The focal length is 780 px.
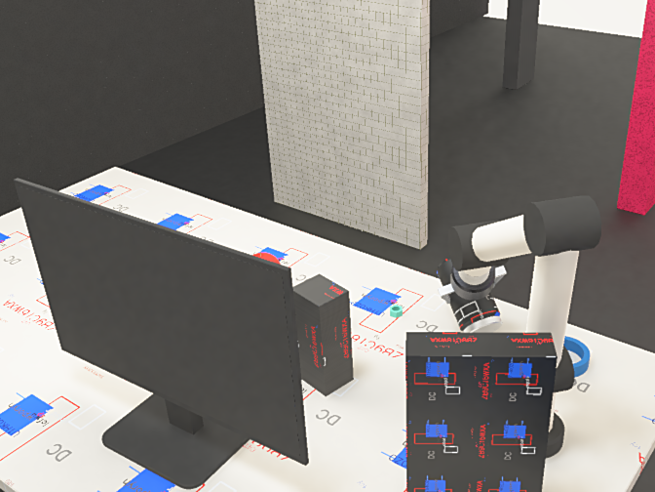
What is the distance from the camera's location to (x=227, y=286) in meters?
1.065

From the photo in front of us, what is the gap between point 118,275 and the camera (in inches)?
47.67

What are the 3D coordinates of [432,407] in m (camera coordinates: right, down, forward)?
(0.142, 0.219, 1.056)

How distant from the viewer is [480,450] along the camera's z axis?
1.087 meters

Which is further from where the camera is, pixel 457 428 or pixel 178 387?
pixel 178 387

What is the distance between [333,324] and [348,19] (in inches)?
67.23

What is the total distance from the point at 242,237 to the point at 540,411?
1.030 m

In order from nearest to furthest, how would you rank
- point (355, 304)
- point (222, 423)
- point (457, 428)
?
1. point (457, 428)
2. point (222, 423)
3. point (355, 304)

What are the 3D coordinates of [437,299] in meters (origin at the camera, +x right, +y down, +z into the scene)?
(0.231, 0.112, 1.636)

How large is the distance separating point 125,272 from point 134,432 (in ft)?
0.996

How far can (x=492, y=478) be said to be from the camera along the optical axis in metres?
1.112

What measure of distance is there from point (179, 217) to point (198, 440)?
2.753ft

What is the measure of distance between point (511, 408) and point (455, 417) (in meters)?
0.076

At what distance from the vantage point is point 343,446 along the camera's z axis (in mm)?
1283

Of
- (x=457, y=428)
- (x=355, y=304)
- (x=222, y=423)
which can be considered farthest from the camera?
(x=355, y=304)

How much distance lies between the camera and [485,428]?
3.496ft

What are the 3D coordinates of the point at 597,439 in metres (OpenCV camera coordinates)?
(0.440, 0.316, 1.259)

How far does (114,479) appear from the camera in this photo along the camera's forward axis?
125.4 cm

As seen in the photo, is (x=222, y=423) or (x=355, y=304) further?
(x=355, y=304)

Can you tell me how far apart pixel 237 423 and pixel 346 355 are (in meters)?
0.263

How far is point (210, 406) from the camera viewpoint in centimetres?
122.7

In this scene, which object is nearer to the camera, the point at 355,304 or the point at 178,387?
the point at 178,387

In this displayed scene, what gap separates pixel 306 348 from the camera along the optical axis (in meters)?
1.380
